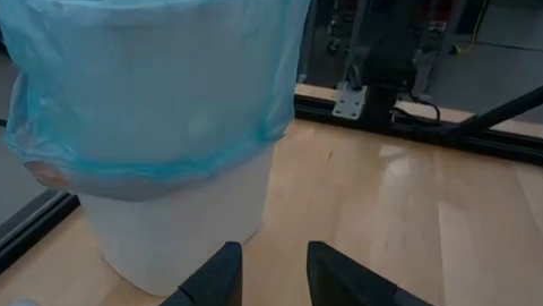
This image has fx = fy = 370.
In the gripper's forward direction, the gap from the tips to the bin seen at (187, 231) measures 8.4 in.
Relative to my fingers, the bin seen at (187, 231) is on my left.
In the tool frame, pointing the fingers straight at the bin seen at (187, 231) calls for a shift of 2.6 in to the left and 3.8 in down.
